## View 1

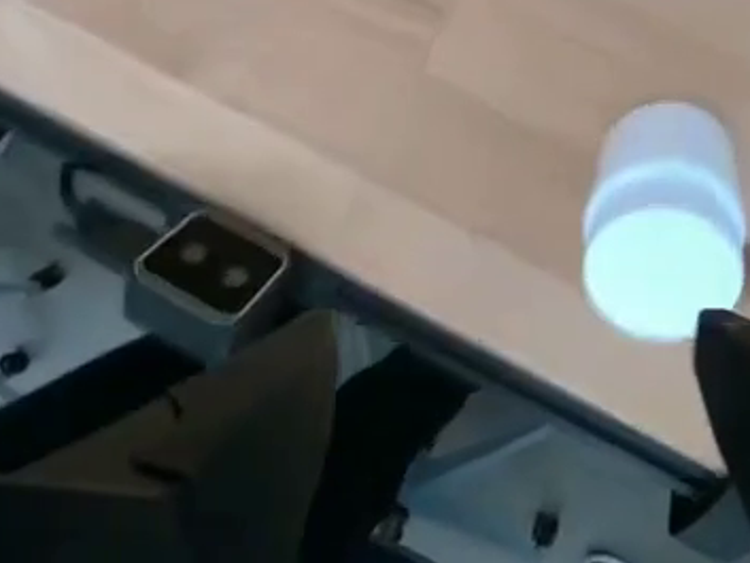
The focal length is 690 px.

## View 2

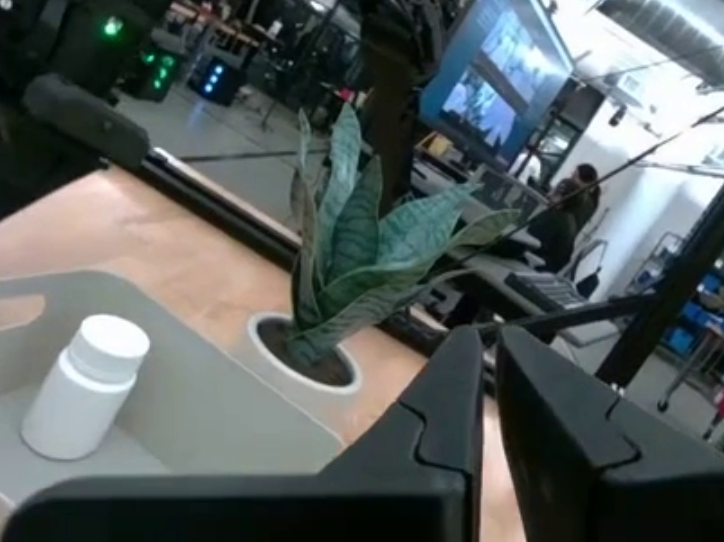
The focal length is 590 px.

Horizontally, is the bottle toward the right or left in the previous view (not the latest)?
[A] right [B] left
[A] right
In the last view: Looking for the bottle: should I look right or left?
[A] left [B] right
[A] left
